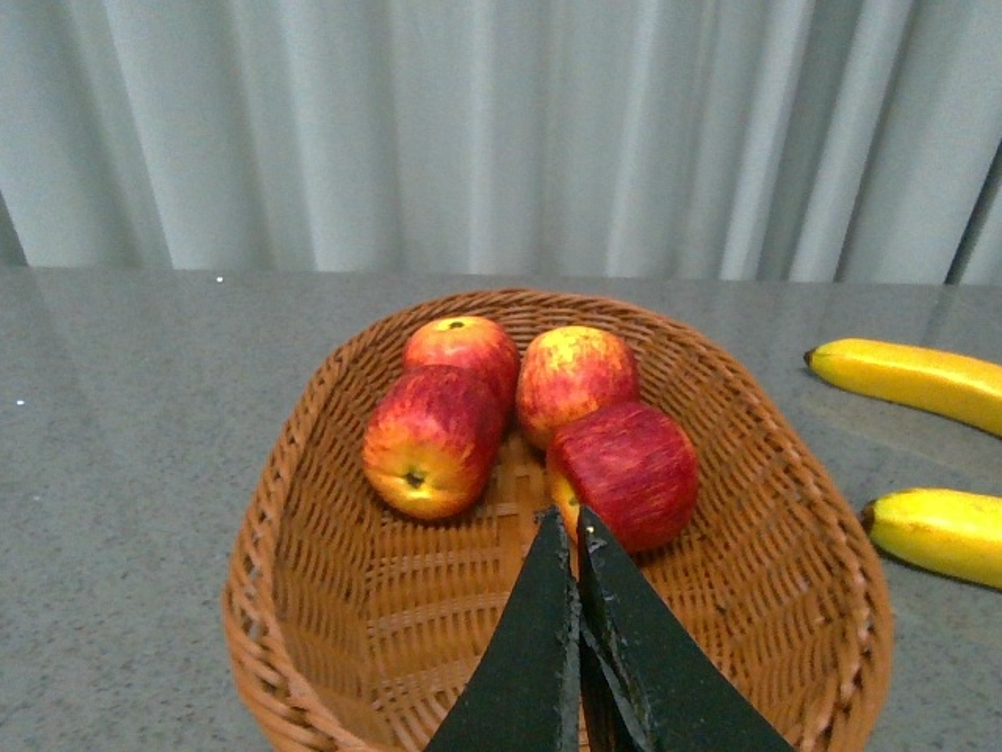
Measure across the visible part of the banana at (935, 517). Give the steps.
Physical size: about 4.0 cm
Edges: (928, 569), (940, 489)
Size in the image = sqrt((940 - 928)^2 + (569 - 489)^2) = 81 px
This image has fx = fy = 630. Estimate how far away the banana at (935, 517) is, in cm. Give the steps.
Distance = focal length * physical size / size in the image = 630 * 4.0 / 81 = 31.1 cm
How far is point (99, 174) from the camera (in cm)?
62.6
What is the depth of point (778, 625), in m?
0.239
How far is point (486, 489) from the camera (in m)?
0.343
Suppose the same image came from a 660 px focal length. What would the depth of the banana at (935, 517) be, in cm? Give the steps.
Distance = focal length * physical size / size in the image = 660 * 4.0 / 81 = 32.6 cm
